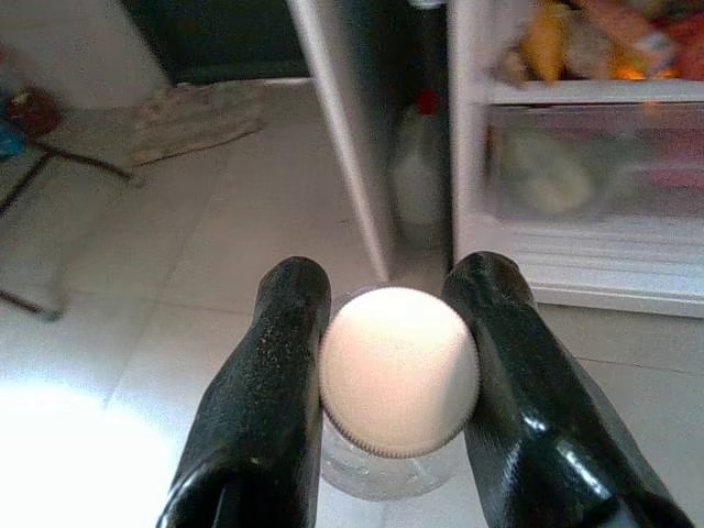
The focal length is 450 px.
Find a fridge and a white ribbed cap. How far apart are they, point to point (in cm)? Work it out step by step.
Fridge: pixel (607, 274), depth ≈ 70.1 cm
White ribbed cap: pixel (399, 365), depth ≈ 7.4 cm
Difference in the image plane ≈ 38.8 cm
Depth difference = 70.1 - 7.4 = 62.7 cm
Distance = sqrt(difference in the image plane^2 + depth difference^2) = sqrt(38.8^2 + 62.7^2) = 73.7 cm
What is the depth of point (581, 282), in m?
0.704
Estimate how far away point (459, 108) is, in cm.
47.2
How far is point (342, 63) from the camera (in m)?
0.543
